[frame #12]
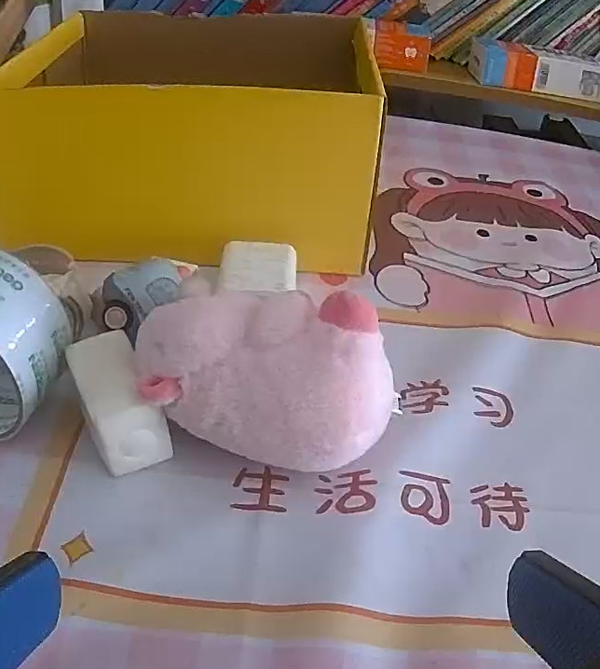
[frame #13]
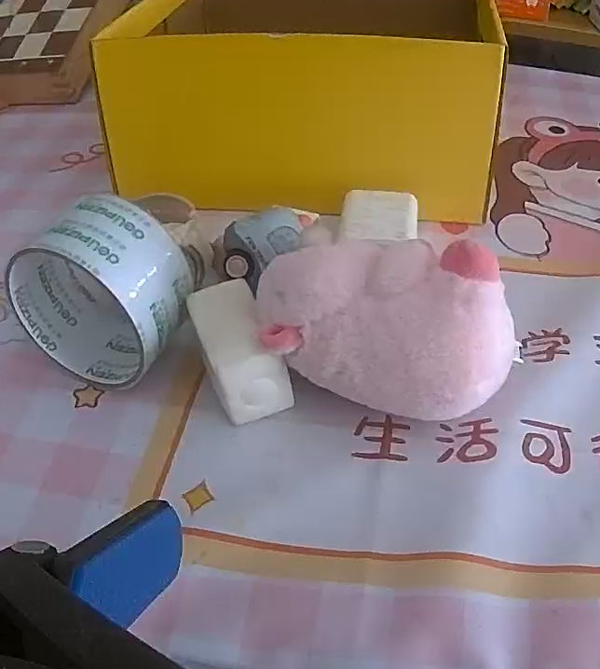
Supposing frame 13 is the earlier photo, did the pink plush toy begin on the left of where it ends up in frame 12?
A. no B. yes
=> A
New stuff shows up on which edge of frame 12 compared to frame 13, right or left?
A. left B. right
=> B
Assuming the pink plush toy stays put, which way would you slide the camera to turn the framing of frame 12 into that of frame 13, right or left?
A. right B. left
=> B
